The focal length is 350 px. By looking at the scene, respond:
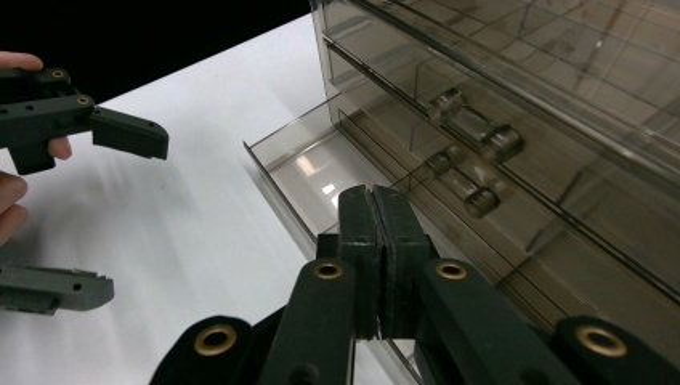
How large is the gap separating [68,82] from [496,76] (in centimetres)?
22.1

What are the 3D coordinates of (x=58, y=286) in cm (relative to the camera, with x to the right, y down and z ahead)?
(-11.0, 3.7, 13.6)

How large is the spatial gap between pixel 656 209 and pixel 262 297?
0.16m

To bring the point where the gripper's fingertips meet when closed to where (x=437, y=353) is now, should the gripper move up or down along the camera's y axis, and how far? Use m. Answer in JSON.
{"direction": "down", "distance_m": 0.025}

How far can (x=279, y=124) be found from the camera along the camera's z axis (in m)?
0.26

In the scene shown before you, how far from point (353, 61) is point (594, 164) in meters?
0.12

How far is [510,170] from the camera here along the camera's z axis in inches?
4.89

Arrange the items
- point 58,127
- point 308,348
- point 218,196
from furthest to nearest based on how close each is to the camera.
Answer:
point 218,196 → point 58,127 → point 308,348

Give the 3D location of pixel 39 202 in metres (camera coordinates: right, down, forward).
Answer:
(-0.214, 0.008, 0.246)

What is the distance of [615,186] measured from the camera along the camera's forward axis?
0.09 metres

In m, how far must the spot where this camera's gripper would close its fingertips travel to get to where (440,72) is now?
0.06

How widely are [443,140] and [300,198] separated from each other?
0.336 ft

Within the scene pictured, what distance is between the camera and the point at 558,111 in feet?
0.32

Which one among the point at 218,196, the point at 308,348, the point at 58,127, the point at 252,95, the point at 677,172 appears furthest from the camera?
the point at 252,95

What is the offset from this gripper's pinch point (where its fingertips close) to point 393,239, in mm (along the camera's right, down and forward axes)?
(3, 4, -36)

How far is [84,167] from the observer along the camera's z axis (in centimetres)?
26.2

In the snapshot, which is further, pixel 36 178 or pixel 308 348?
pixel 36 178

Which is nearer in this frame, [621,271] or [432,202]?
[621,271]

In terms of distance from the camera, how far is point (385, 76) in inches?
6.43

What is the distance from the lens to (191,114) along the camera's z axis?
0.931ft

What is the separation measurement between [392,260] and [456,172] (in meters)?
0.09

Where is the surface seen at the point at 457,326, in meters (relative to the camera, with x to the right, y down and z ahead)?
(0.019, 0.022, 0.056)

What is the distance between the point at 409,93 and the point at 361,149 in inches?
3.25

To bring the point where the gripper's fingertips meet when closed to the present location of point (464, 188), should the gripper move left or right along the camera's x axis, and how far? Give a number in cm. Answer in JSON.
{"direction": "right", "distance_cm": 4.3}

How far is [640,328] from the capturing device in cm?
10.9

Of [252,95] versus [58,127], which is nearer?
[58,127]

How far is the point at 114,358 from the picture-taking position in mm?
175
